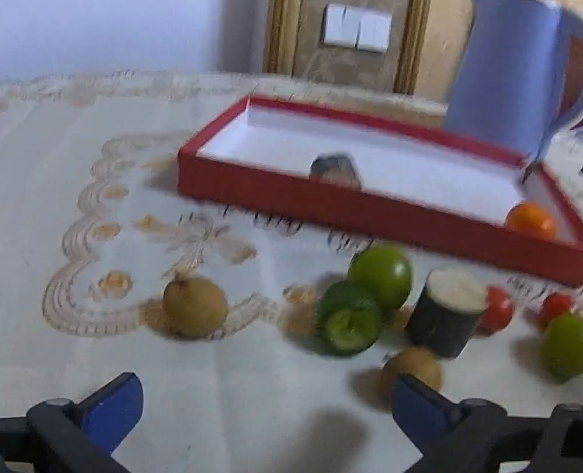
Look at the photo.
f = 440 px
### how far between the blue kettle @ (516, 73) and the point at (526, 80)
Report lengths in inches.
Roughly 0.6in in a straight line.

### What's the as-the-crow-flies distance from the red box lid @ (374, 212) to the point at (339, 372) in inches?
The distance is about 4.8in.

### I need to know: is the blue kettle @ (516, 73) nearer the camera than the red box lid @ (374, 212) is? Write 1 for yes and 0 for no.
0

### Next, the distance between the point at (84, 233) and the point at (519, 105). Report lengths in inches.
roughly 19.5in

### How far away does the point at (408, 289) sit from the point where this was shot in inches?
Roughly 8.5in.

